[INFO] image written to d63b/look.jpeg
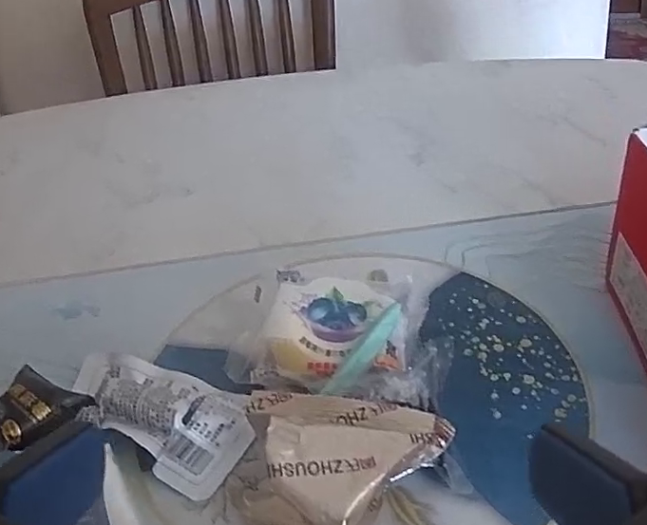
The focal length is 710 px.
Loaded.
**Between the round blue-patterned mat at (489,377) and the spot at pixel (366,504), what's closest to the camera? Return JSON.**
{"answer": "spot at pixel (366,504)"}

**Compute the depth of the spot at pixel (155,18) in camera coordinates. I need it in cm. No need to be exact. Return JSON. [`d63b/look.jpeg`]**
{"answer_cm": 121}

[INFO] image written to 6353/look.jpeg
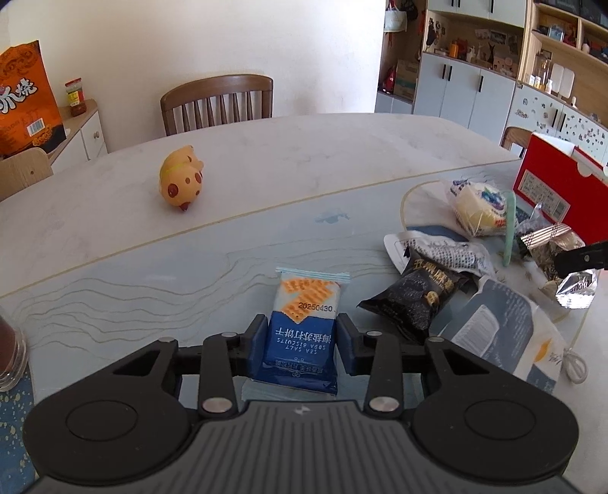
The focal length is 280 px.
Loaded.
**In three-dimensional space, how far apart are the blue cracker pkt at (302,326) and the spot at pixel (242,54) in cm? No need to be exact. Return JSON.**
{"answer_cm": 114}

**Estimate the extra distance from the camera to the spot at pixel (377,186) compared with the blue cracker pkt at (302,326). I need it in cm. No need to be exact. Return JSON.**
{"answer_cm": 18}

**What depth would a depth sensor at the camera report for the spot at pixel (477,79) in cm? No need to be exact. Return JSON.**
{"answer_cm": 164}

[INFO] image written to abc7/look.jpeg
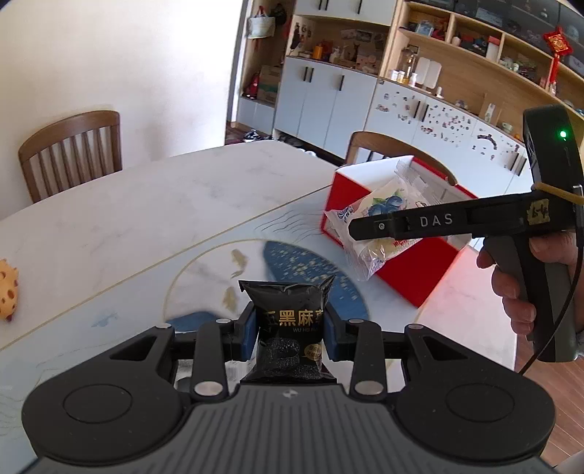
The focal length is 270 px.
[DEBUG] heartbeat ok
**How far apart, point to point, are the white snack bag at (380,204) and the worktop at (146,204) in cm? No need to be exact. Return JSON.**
{"answer_cm": 38}

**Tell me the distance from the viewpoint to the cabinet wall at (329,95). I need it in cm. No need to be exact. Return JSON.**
{"answer_cm": 213}

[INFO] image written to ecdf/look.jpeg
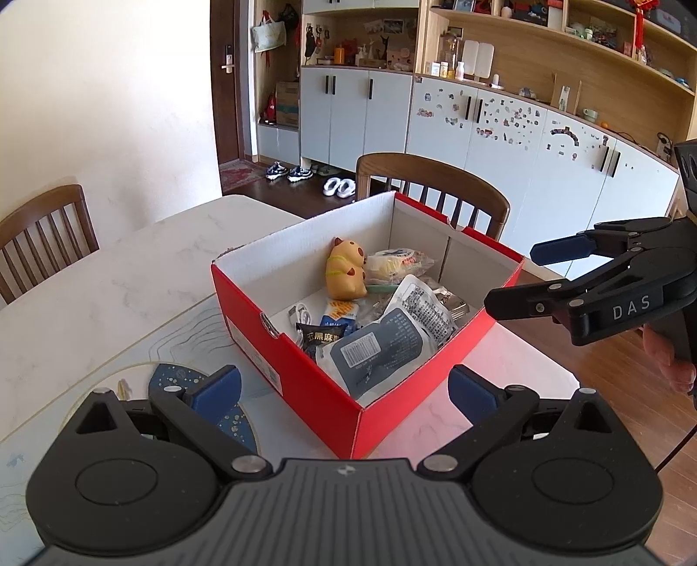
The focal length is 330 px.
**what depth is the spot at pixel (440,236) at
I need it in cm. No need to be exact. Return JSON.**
{"answer_cm": 42}

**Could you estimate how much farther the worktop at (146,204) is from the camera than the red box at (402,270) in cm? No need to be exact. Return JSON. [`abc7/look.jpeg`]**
{"answer_cm": 7}

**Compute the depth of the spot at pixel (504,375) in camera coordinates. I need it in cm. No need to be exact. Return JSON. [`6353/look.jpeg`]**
{"answer_cm": 6}

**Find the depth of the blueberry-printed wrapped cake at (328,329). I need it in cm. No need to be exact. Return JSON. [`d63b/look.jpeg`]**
{"answer_cm": 37}

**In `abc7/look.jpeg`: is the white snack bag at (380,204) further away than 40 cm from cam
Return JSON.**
{"answer": false}

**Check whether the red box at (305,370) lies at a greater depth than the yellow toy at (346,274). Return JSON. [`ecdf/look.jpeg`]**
{"answer": false}

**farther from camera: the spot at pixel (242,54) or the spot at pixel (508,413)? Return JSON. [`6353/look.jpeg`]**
{"answer": "spot at pixel (242,54)"}

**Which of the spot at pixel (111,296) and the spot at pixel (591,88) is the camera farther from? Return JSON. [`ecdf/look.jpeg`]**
{"answer": "spot at pixel (591,88)"}

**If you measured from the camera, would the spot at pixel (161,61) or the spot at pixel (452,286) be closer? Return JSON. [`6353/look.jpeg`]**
{"answer": "spot at pixel (452,286)"}

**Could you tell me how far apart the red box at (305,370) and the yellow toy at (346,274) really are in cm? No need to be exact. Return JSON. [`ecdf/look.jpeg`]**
{"answer_cm": 17}

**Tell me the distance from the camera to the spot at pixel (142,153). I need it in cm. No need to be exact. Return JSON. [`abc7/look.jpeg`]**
{"answer_cm": 108}

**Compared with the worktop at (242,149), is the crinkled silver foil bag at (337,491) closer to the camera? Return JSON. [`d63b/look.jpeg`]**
{"answer": true}

